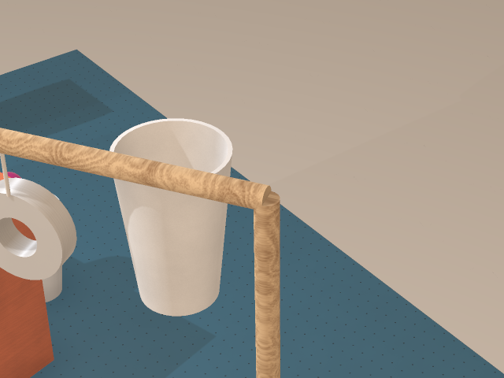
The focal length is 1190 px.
(1) is the cup seen at <173, 220> further away than 1 ft from cam
Solution: Yes.
(2) Which one is less deep in the scene, the surface at <343, 90> or the surface at <257, 257>?
Solution: The surface at <257, 257>.
(3) how far away is the surface at <374, 342> from the camera in this shot
Measure in feet.
Solution: Approx. 4.1 ft.
(4) Find the depth of the surface at <172, 112>. Measure in feet.
Solution: Approx. 9.3 ft.
(5) How far does the camera sit from the surface at <349, 176> in feet?
Solution: Approx. 8.6 ft.
(6) What is the Euclidean distance between the surface at <226, 295> and the cup seen at <173, 220> in feet?
Solution: Approx. 1.9 ft.
(7) How far from the camera would you say the surface at <226, 295> is in feet?
Solution: Approx. 4.3 ft.
